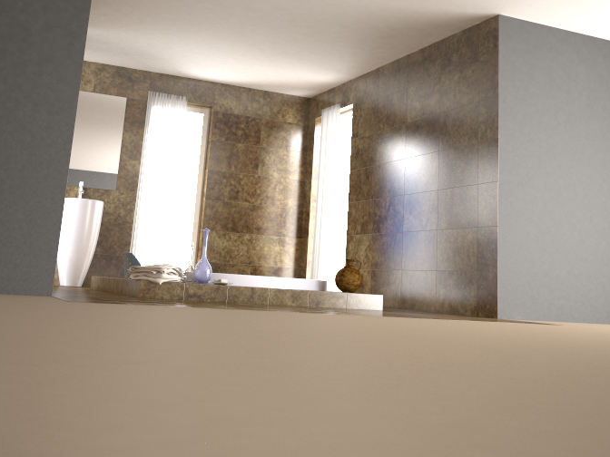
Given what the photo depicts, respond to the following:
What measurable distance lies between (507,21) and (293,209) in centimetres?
407

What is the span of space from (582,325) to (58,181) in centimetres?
377

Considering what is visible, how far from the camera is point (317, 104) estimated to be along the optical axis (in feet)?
31.9

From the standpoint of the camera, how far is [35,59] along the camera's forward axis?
4892 mm

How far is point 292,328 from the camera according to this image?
3.06m

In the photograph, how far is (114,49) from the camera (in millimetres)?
8239

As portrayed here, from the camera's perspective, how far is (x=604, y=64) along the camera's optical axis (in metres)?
6.91

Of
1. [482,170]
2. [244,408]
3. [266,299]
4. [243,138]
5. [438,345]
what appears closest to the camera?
[244,408]

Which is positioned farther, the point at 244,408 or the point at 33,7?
the point at 33,7

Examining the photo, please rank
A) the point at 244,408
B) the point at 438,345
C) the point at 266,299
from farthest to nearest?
1. the point at 266,299
2. the point at 438,345
3. the point at 244,408

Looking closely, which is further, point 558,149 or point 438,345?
point 558,149

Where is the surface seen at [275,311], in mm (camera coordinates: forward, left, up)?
(4754, 173, -473)

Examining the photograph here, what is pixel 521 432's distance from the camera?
3.38ft

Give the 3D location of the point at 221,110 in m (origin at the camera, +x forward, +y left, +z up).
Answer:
(9.42, 1.02, 1.43)

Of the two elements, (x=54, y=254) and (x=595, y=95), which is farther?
(x=595, y=95)

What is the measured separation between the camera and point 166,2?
6.65m

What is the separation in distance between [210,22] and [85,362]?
6.04 meters

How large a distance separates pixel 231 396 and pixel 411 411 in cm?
26

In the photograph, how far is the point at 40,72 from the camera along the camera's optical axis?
4902 millimetres

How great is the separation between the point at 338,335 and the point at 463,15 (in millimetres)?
4520

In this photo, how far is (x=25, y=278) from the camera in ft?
15.9

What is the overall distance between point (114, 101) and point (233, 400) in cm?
819

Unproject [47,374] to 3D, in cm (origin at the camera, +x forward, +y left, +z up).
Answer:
(129, 40, -23)
